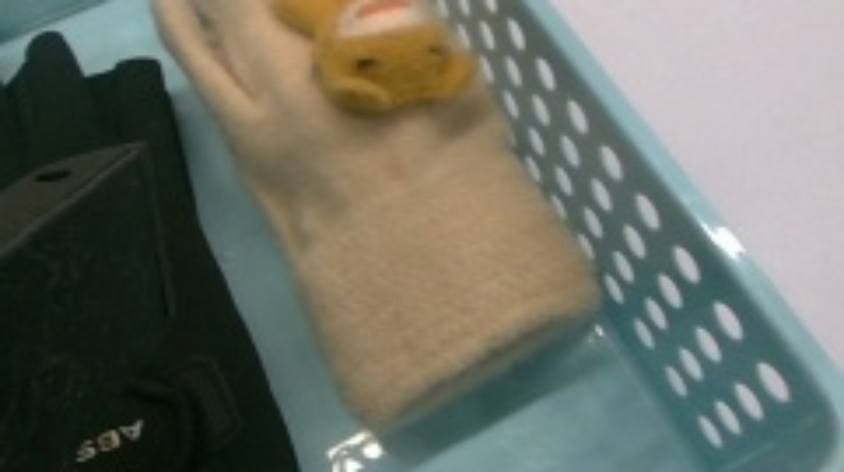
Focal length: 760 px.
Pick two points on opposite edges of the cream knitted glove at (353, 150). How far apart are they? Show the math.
Real size ≈ 7.3 cm
Edge pixels: (259, 199), (481, 86)
Apparent size = √((481 - 259)² + (199 - 86)²) = 249 px
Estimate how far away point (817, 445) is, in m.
0.14
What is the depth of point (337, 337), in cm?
19.4
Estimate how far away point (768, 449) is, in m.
0.17
